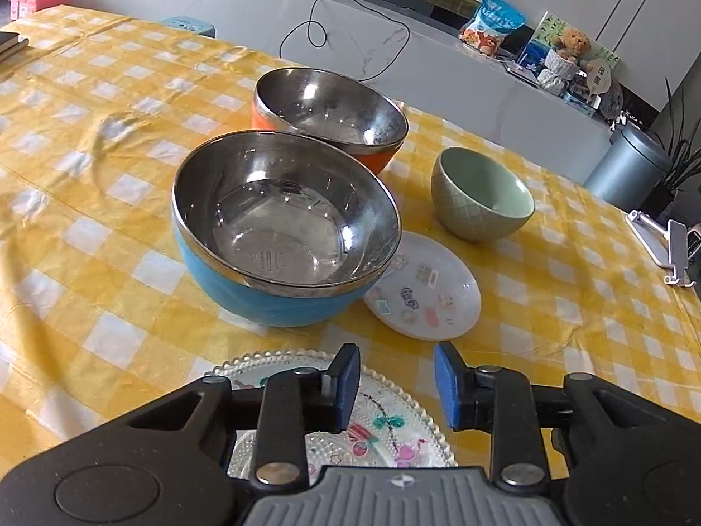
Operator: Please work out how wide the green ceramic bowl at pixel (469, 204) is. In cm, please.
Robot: 8.2 cm
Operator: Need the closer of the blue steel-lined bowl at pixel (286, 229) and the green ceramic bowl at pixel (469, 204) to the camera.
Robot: the blue steel-lined bowl
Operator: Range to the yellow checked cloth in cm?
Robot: 17.3 cm
